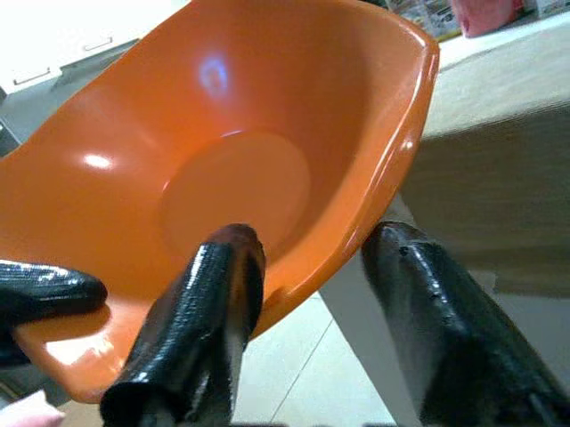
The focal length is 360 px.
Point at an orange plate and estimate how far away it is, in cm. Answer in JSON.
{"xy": [272, 116], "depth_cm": 20.8}
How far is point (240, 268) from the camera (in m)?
0.07
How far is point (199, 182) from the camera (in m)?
0.21
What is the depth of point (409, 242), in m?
0.08
